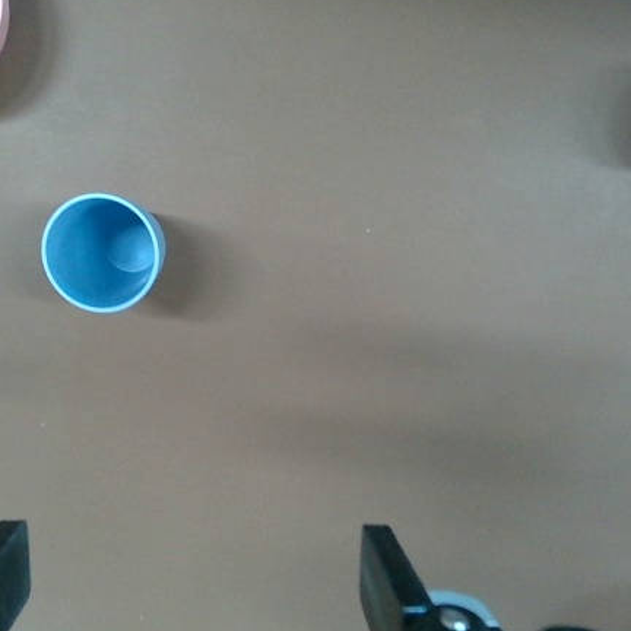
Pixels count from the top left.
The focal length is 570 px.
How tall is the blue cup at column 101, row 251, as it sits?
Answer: 3.8 inches
